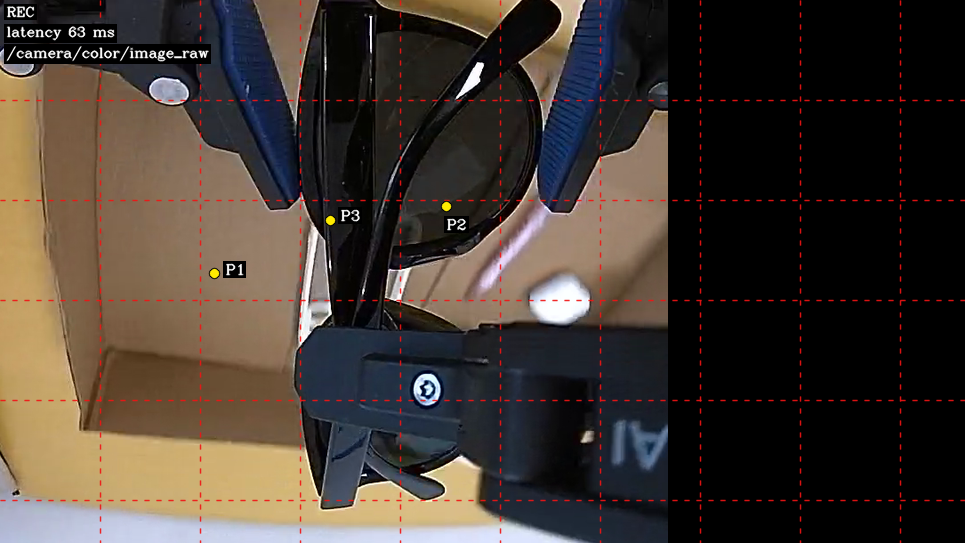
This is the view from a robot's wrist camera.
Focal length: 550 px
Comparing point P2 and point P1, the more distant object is point P1.
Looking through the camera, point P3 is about 4.4 in away.
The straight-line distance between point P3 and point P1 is 12.4 in.
